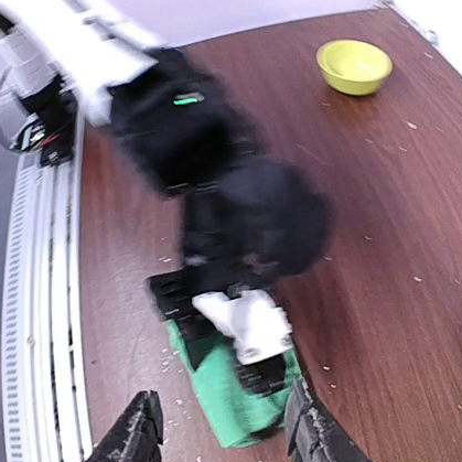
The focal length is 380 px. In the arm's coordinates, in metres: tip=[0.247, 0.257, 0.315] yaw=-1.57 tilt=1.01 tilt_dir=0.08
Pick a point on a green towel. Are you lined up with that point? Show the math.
Green towel: pixel (238, 414)
Spot straight below the gripper: (259, 424)
Gap right in the picture ≈ -0.018 m
Gap up in the picture ≈ 0.010 m
Picture right, in the arm's axes = (cos(yaw), sin(yaw)) = (cos(-1.57), sin(-1.57)) = (0.001, -1.000)
Picture up, in the arm's axes = (-sin(yaw), cos(yaw)) = (1.000, 0.001)
Move = gap right · picture right + gap up · picture up = -0.018 · (0.001, -1.000) + 0.010 · (1.000, 0.001) = (0.010, 0.018) m
Goal = tip + move = (0.247, 0.257) + (0.010, 0.018) = (0.257, 0.275) m
Distance to move = √(0.010² + 0.018²) = 0.021 m
Lined up (within 0.02 m)? 0.021 ≥ 0.02, so no
